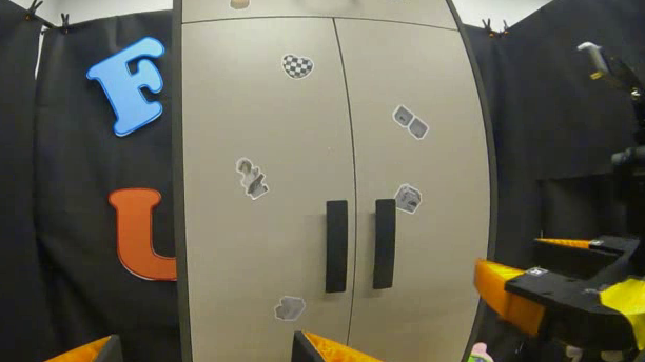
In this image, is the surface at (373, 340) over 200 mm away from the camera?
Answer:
yep
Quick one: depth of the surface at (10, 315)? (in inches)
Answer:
18.7 in
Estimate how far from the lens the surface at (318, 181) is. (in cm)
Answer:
39.6 cm
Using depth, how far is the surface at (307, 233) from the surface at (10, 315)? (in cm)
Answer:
75.8 cm
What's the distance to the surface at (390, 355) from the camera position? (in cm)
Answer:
39.8 cm
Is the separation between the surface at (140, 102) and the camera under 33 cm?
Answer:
nope
